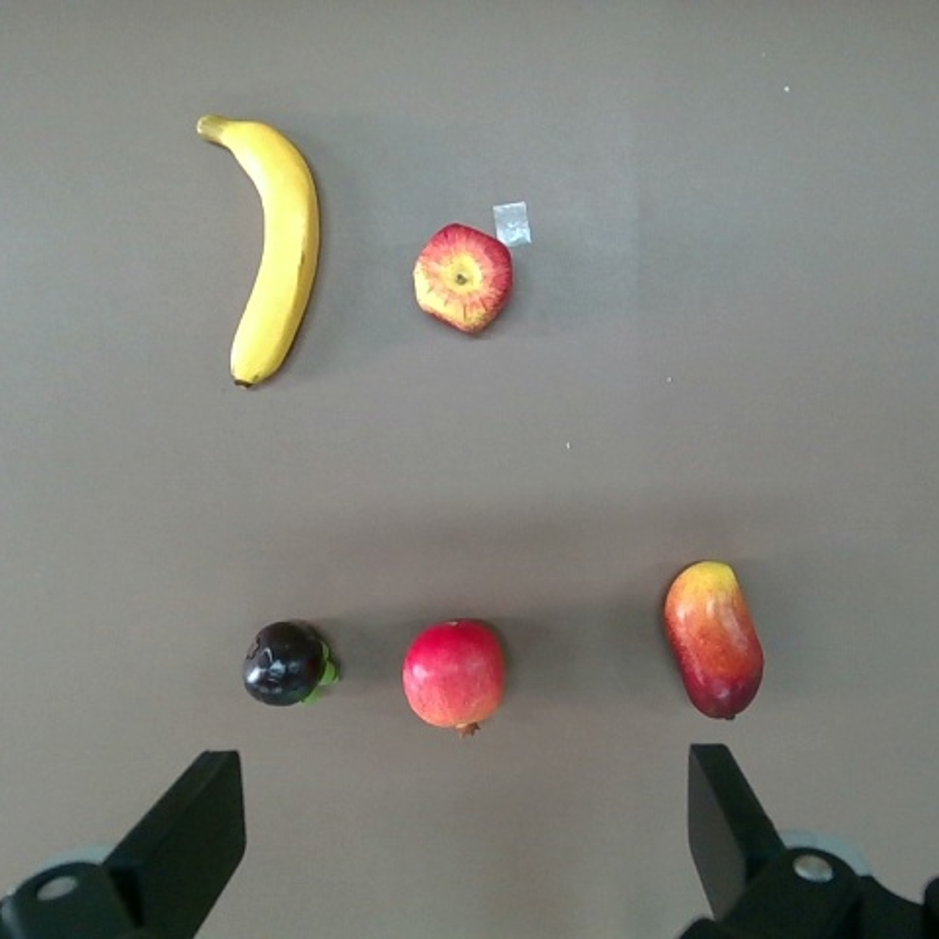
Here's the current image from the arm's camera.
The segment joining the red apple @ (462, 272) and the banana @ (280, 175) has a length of one hundred forty-four millimetres.
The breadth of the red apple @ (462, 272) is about sixty-five millimetres.
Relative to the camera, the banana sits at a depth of five hundred twenty millimetres.
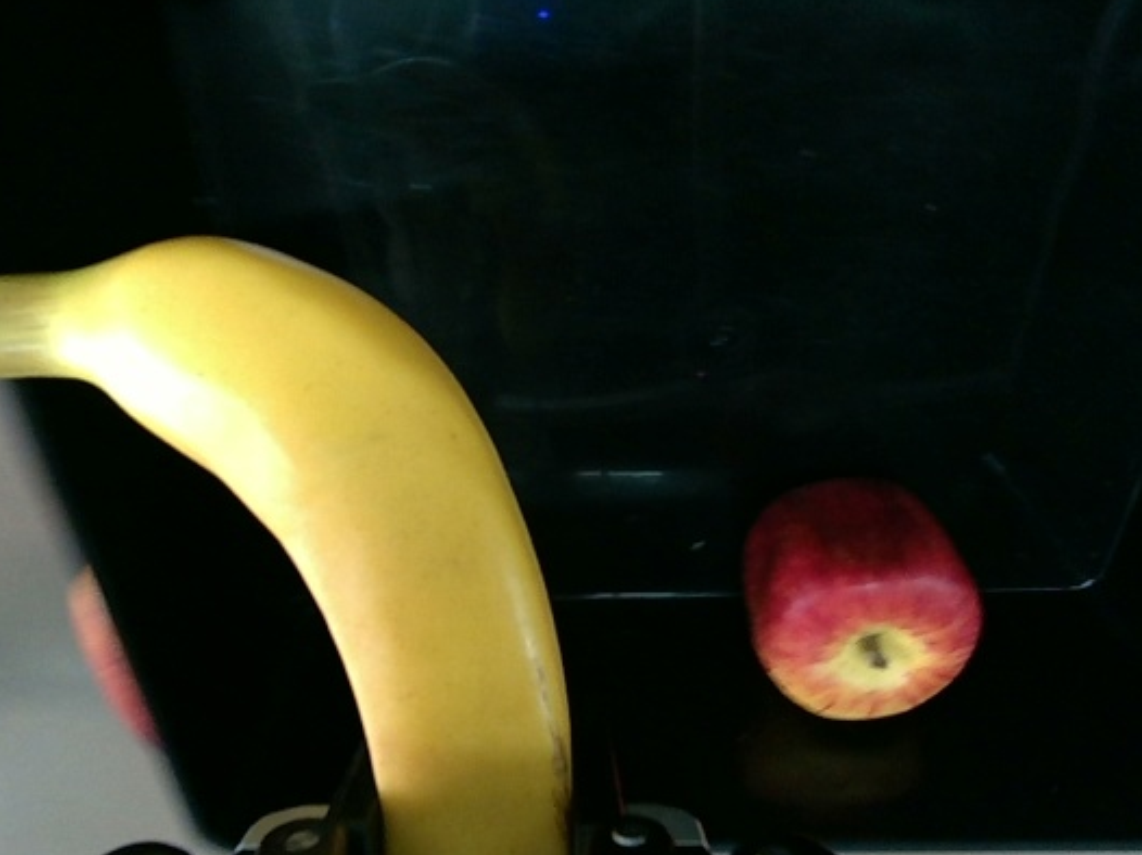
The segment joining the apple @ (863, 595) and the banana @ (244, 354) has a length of one hundred ninety-eight millimetres.
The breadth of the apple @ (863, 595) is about sixty-five millimetres.
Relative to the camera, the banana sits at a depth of one hundred ten millimetres.
